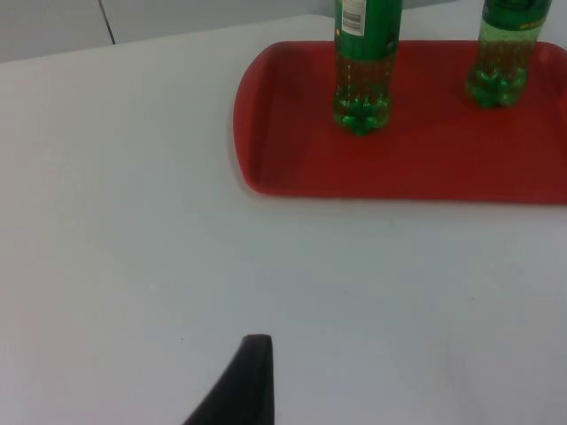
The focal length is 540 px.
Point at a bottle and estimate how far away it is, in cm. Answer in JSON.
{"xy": [367, 24], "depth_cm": 47.6}
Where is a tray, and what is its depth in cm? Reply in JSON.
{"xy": [444, 148], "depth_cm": 55.8}
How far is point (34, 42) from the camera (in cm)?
69.3
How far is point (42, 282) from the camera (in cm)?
47.8
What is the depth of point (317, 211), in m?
0.52
